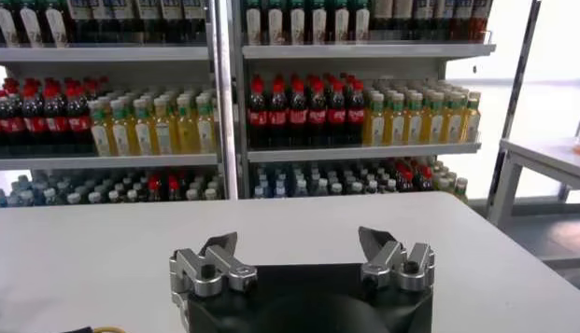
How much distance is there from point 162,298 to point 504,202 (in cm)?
112.0

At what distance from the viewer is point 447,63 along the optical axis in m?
1.410

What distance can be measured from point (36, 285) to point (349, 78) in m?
1.108

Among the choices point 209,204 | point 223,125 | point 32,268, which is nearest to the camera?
point 32,268

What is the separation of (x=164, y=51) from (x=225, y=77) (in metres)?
0.246

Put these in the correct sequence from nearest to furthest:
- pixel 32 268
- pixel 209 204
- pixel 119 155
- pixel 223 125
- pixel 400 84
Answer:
pixel 32 268, pixel 209 204, pixel 223 125, pixel 119 155, pixel 400 84

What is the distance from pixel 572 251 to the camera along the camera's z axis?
1.687 m

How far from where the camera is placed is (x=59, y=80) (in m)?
1.304

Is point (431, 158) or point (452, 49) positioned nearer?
point (452, 49)

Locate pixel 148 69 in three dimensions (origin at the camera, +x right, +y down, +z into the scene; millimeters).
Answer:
(-602, -414, 1325)

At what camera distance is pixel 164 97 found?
1086 mm

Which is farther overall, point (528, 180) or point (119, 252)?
point (528, 180)

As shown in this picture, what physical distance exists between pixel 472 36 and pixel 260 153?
86.4cm

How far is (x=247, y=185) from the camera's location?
1132 millimetres

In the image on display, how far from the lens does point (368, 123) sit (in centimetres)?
113.5

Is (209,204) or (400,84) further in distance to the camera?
(400,84)

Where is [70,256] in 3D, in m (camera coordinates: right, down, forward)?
(-0.313, 0.129, 0.438)

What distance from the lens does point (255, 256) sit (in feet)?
1.438

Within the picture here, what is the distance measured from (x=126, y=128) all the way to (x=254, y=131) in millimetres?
443

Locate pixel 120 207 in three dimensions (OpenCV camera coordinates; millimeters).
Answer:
(-313, 76, 572)

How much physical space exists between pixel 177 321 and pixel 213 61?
2.589ft

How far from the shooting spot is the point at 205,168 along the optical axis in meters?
1.339

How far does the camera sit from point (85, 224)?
52.1 centimetres
